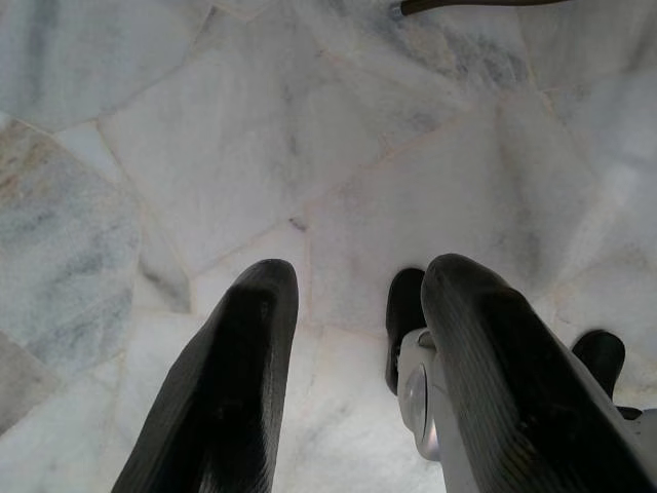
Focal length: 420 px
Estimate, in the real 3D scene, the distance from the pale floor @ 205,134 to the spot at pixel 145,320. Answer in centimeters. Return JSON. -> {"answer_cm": 31.9}
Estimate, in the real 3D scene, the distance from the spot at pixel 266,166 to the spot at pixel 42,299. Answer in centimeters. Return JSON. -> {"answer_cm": 43.4}
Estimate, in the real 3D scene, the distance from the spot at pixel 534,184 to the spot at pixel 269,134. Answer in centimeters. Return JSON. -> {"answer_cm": 42.1}
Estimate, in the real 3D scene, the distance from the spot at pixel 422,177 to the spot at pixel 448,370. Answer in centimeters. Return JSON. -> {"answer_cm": 59.1}
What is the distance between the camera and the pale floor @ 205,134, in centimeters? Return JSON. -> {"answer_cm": 67.5}
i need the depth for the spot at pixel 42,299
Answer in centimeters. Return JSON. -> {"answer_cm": 69.0}
